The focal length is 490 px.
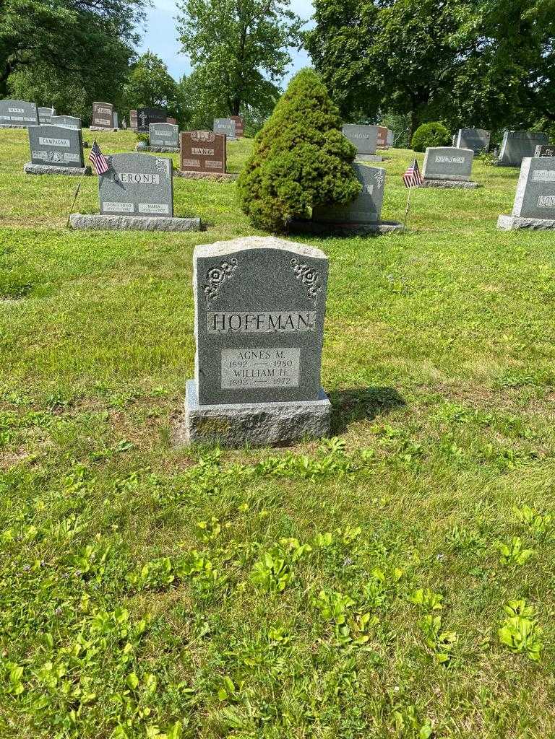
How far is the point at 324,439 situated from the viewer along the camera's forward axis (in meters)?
3.87

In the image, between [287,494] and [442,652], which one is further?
[287,494]

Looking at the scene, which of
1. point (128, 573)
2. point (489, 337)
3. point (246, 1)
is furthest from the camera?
point (246, 1)

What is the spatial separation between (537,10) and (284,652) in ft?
65.4

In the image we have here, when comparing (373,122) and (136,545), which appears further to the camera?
(373,122)

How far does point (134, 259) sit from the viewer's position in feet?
26.5

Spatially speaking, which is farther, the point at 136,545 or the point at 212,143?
the point at 212,143

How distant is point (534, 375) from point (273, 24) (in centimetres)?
4195

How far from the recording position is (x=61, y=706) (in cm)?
199

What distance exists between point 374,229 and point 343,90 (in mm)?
27607

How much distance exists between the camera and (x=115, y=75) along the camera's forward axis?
3466cm

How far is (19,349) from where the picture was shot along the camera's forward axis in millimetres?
5090

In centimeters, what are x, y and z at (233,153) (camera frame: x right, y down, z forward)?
(-207, -1026, 2322)

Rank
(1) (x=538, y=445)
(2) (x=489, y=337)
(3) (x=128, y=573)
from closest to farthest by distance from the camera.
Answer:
(3) (x=128, y=573), (1) (x=538, y=445), (2) (x=489, y=337)

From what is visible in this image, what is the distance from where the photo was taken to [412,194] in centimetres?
1479

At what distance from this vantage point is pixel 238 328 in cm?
360

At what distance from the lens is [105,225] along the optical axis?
9867 millimetres

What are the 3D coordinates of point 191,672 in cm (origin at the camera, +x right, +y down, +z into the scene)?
(-38, 133, 215)

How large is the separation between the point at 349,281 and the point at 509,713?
6.23 meters

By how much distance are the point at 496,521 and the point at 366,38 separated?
36.5m

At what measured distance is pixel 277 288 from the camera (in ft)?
11.5

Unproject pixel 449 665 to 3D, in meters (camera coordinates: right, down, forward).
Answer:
(0.76, 1.31, 2.16)

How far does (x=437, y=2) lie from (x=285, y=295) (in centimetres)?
3511
